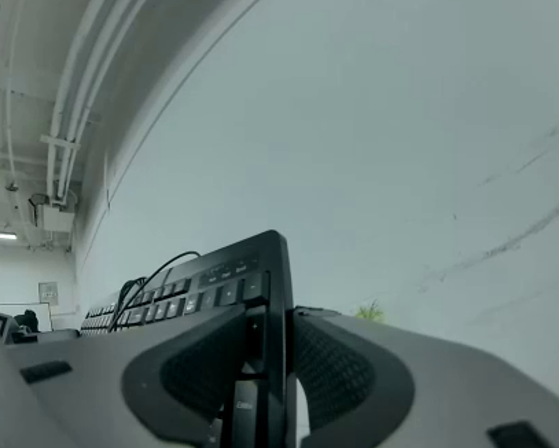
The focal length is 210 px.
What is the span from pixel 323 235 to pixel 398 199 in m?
0.173

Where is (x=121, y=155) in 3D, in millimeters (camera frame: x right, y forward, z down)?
(-1447, 1542, -602)

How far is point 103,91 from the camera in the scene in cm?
188.7

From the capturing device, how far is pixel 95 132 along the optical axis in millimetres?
2399

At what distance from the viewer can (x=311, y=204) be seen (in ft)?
1.556

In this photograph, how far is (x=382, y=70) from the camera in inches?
14.76

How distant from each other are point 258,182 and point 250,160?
80mm

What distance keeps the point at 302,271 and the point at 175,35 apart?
1972mm

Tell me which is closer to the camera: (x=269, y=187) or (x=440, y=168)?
(x=440, y=168)

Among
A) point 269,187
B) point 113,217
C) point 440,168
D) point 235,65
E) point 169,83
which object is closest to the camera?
point 440,168

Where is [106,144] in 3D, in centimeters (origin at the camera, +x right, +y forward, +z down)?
(-206.7, 190.6, -91.1)

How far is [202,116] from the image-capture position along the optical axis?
2.471ft

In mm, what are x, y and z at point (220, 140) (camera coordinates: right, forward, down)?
(-207, 674, -291)

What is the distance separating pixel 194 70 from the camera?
847 mm

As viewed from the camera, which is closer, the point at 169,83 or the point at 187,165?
the point at 187,165

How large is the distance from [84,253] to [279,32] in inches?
154.80

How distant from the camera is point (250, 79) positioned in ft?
1.990

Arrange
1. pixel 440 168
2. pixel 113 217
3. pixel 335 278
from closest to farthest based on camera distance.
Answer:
pixel 440 168 < pixel 335 278 < pixel 113 217

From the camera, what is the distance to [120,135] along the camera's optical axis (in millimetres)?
1642

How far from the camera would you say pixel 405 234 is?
0.360 m

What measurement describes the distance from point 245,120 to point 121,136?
1.819 metres

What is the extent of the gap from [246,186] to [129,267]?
111.5 cm

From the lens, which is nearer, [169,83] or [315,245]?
[315,245]
